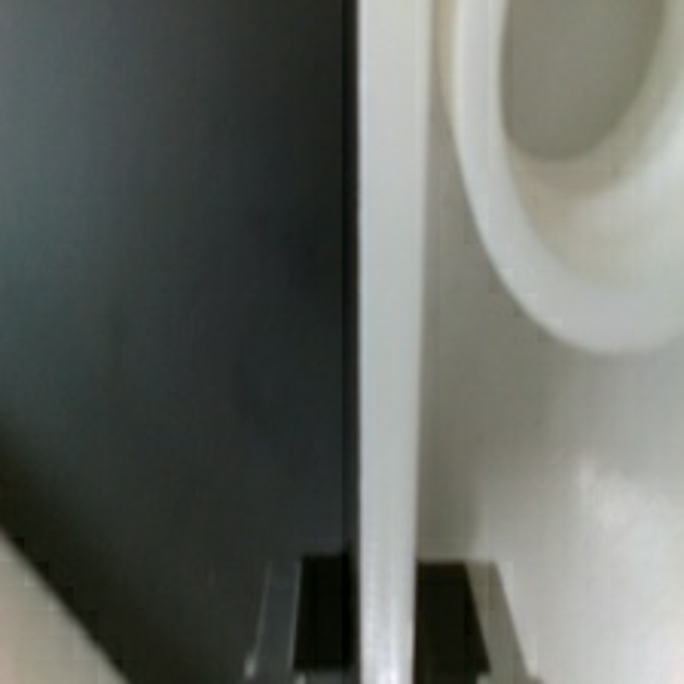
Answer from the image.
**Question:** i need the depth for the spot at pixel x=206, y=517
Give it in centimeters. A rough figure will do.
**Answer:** The spot at pixel x=206, y=517 sits about 12 cm away.

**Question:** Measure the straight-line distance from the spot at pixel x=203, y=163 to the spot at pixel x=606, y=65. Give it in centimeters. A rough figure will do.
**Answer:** I'd say 7 cm.

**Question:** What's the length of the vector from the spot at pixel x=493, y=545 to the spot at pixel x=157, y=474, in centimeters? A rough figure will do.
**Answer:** I get 8 cm.

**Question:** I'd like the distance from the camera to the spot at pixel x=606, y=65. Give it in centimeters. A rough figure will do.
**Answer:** Its depth is about 7 cm.

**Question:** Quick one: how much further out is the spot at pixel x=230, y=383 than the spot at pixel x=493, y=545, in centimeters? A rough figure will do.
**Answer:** The spot at pixel x=230, y=383 is 2 cm farther back.

